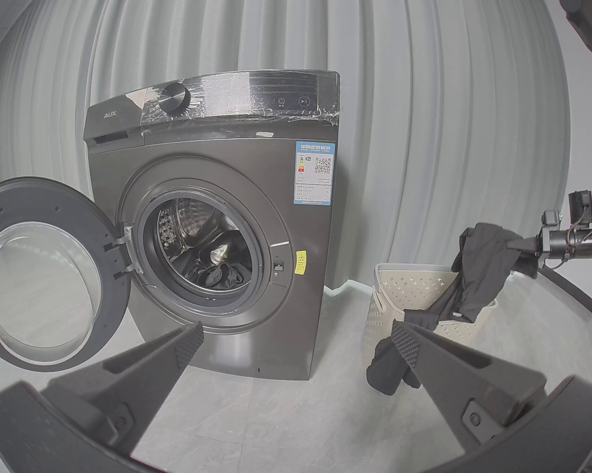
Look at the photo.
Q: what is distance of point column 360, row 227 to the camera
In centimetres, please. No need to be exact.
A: 103 centimetres.
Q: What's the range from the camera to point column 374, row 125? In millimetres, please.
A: 827 millimetres.
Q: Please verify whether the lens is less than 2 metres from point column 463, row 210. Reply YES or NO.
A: YES.
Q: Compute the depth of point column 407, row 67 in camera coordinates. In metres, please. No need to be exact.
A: 0.64 metres.
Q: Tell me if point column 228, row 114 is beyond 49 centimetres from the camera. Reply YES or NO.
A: NO.
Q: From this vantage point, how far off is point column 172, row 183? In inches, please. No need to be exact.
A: 14 inches.
